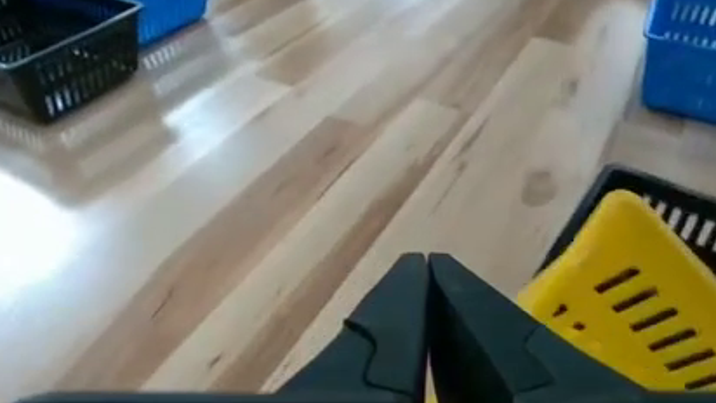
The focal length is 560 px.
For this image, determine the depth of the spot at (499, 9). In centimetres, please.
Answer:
It's 54.0 cm away.
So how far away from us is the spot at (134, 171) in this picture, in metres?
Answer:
About 0.361 m from the camera.
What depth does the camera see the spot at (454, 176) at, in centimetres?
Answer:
I'd estimate 35.0 cm.
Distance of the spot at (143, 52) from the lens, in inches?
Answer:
Estimated at 18.8 in.
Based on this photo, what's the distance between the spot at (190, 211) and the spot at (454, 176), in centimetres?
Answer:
16.0 cm
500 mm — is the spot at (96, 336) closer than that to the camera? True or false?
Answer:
True.
